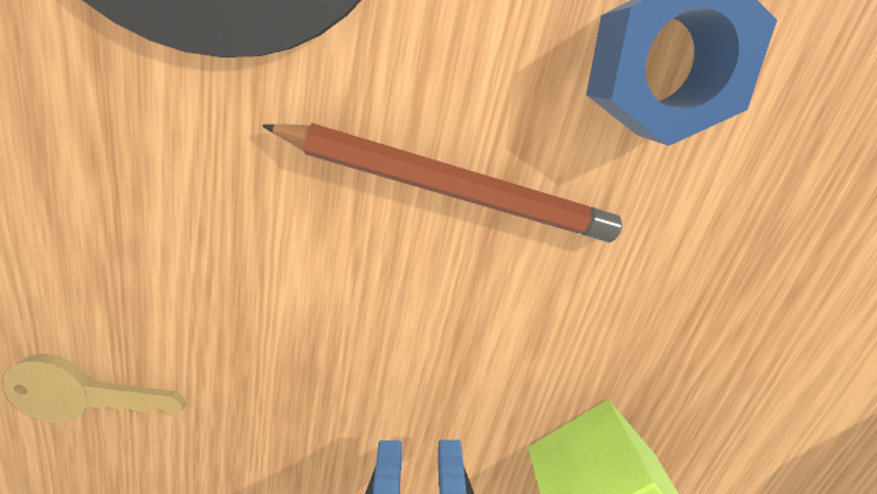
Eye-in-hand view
Work out how far the gripper fingertips are from the spot at pixel 821,89. Answer in centimetres. Round it. Reply in plain English. -> About 16 cm.
If the gripper were to line up with the key at 74,391, would it shift left or right? Reply in plain English. -> My answer: left.
Does pointing the jaws straight at the pencil at 448,180 require an upward or a downward shift in the gripper camera image? Reply in plain English. -> It has to go up to point at the pencil at 448,180.
Which way is the block at 598,457 from the gripper, left or right? Reply in plain English. -> Right, as far as I can tell.
Is the nut at 709,80 located at the right of the gripper, in this picture? -> yes
Estimate the left/right move needed to align the gripper with the pencil at 448,180. Answer in centimetres. Round it. Reply in plain English. -> It comes to 1 cm to the right.
